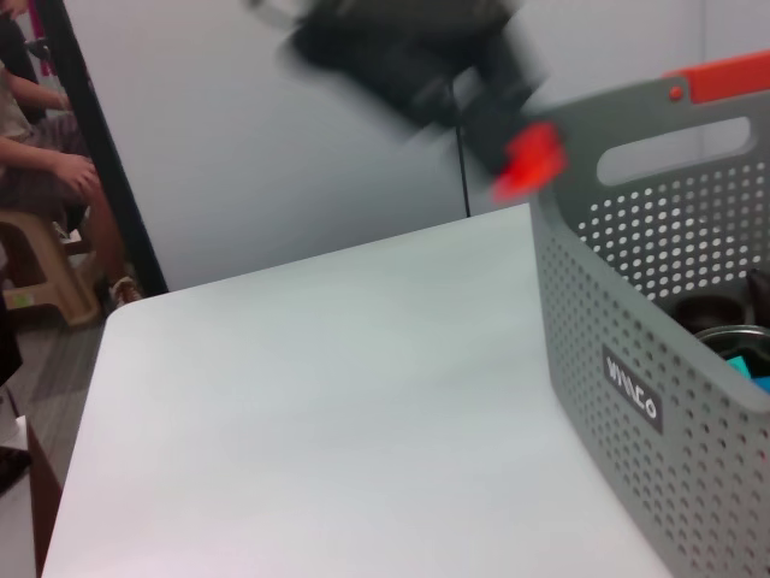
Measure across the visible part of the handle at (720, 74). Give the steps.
Actual size ≈ 2.3 cm
Edges: (718, 62), (725, 97)
Size in pixels = √((725 − 718)² + (97 − 62)²) = 36 px
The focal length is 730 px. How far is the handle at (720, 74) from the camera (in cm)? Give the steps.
Distance = focal length × actual size ÷ size in pixels = 730 × 2.3 ÷ 36 = 46.6 cm
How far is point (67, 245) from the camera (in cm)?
251.4
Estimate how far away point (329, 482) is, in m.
0.49
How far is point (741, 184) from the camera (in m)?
0.51
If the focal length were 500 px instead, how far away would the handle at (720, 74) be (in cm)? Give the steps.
Distance = focal length × actual size ÷ size in pixels = 500 × 2.3 ÷ 36 = 31.9 cm
